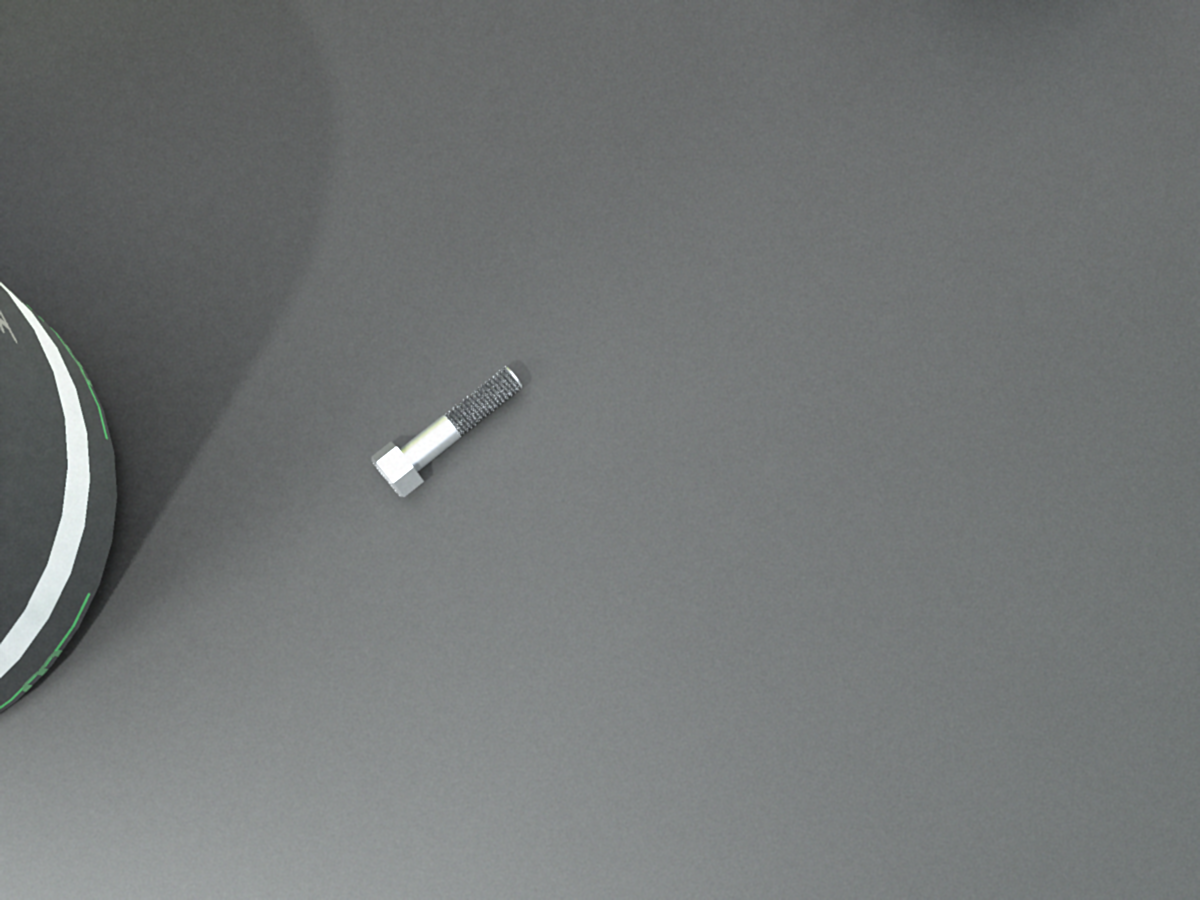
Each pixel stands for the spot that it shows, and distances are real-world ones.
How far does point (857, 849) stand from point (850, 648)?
33 millimetres

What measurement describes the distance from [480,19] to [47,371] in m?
0.10

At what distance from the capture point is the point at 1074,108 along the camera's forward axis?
0.30m

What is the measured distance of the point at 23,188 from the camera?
29.9 centimetres

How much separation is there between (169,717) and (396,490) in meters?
0.05

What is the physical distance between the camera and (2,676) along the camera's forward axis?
0.26m

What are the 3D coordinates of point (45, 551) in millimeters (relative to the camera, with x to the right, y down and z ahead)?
(-82, 15, 251)

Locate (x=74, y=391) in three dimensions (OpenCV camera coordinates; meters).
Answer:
(-0.084, -0.009, 0.268)

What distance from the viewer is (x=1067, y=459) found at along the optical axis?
11.38 inches

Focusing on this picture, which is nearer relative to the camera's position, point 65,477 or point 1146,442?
point 65,477

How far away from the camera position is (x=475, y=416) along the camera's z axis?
28.6cm

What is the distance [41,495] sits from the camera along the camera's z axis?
24.5 centimetres

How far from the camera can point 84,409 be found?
271 millimetres

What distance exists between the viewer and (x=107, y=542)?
278 mm

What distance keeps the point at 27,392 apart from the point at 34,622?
0.04m

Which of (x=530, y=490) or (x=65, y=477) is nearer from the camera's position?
(x=65, y=477)

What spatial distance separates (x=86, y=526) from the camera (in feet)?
0.87

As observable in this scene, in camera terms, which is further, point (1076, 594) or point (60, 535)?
point (1076, 594)

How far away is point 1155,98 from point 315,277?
153 mm

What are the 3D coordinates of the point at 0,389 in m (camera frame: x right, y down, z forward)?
(-0.081, -0.008, 0.229)

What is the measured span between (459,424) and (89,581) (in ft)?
0.21
